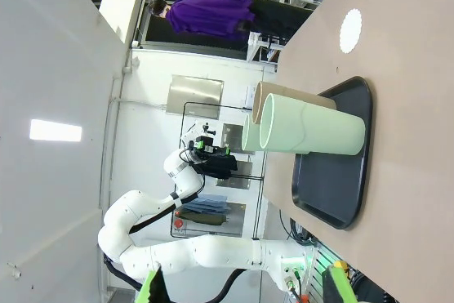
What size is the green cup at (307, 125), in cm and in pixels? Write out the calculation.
True size ≈ 16.9 cm
Edge pixels: (262, 121), (364, 132)
Apparent size = √((364 − 262)² + (132 − 121)²) = 103 px
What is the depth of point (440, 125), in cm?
27.6
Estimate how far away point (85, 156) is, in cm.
319.4
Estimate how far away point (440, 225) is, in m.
0.268
